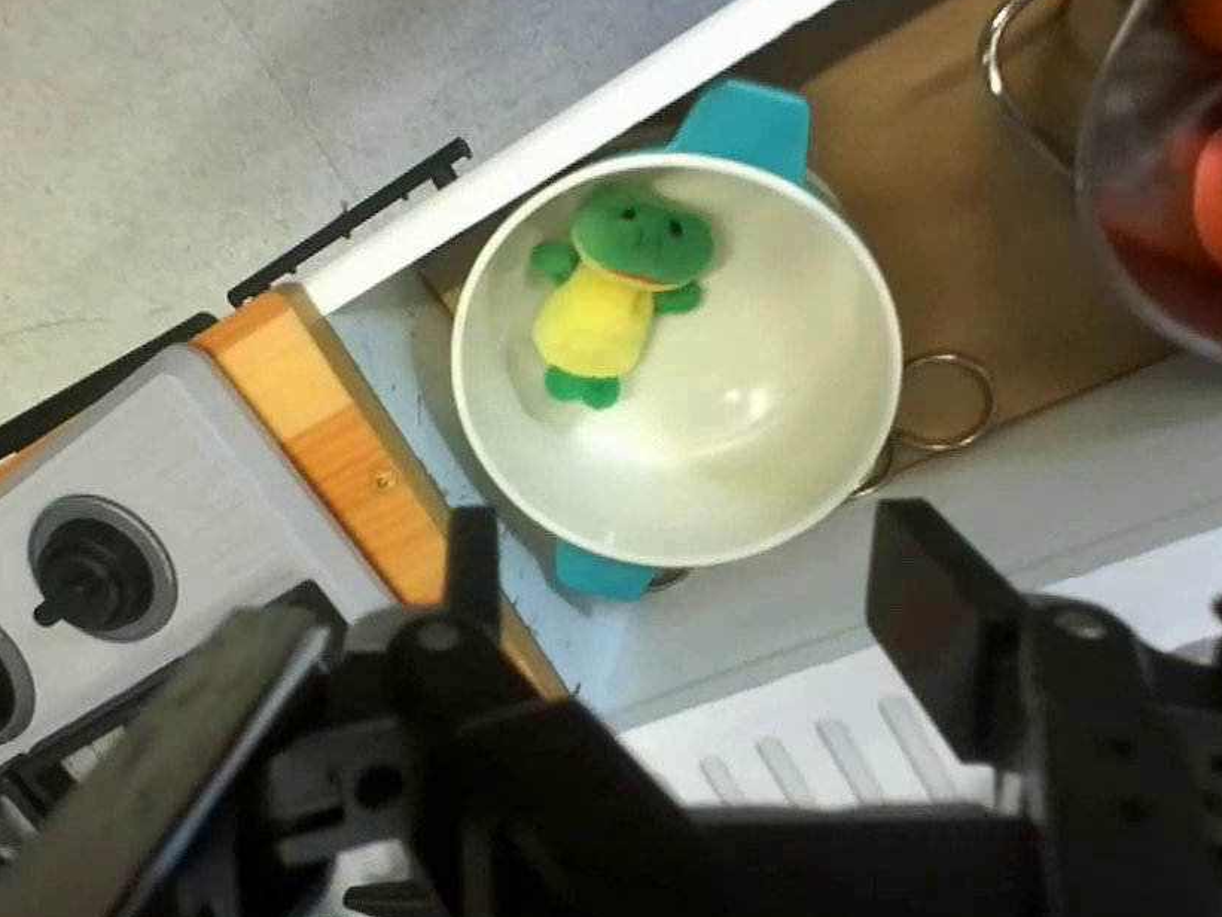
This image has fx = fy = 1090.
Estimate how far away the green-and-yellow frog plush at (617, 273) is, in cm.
34.6
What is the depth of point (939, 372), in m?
0.35
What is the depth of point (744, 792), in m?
0.32
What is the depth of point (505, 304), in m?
0.34
